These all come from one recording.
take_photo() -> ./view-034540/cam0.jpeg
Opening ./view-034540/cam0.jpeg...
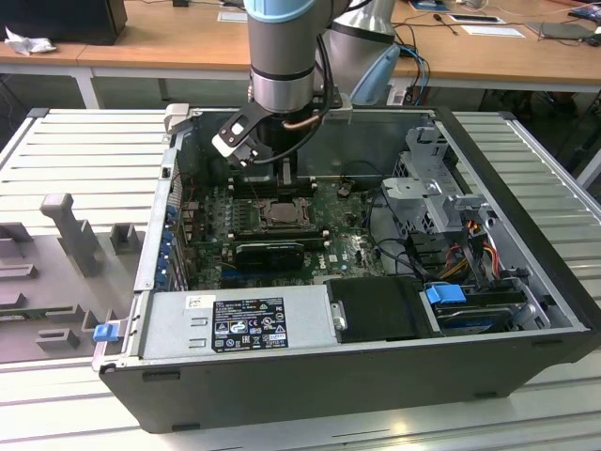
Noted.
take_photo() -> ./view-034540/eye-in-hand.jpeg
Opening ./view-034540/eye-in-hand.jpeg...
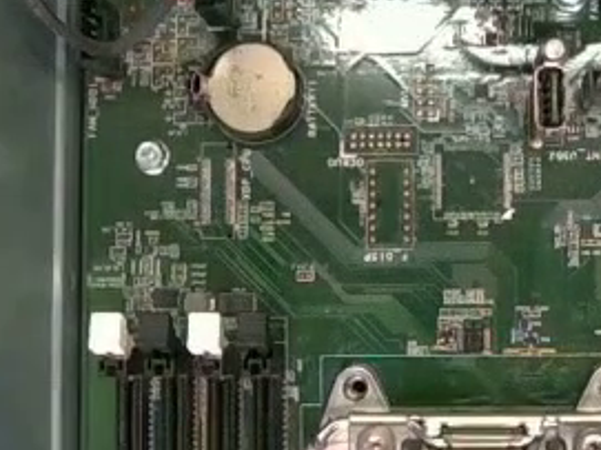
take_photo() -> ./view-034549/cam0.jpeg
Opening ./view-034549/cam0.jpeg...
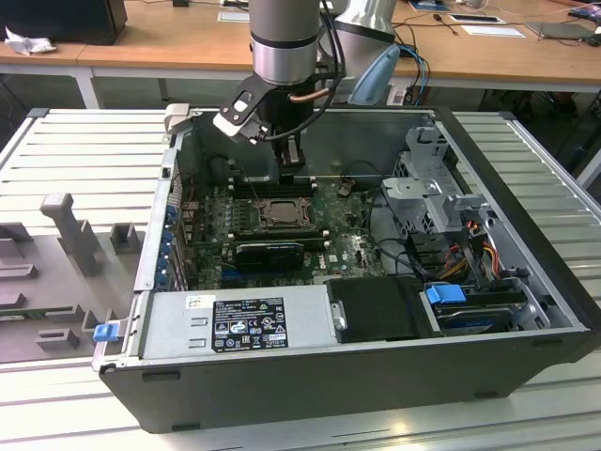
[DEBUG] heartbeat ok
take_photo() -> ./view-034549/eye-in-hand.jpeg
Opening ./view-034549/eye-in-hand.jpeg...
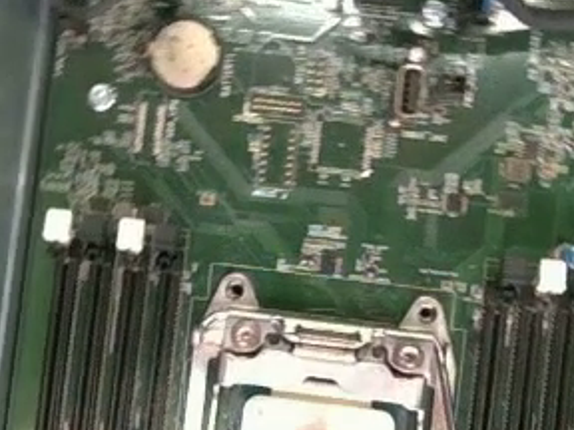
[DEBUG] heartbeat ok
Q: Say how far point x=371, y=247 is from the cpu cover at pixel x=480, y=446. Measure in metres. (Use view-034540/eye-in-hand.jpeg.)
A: They're about 0.050 m apart.
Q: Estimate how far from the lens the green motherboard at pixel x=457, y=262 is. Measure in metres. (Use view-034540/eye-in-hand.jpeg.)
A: That's 0.192 m.
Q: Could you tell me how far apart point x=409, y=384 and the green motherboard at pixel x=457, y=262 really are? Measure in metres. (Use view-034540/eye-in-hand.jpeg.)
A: Just about 0.029 m.
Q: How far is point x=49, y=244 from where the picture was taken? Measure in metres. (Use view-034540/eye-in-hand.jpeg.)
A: The camera is 0.200 m from point x=49, y=244.
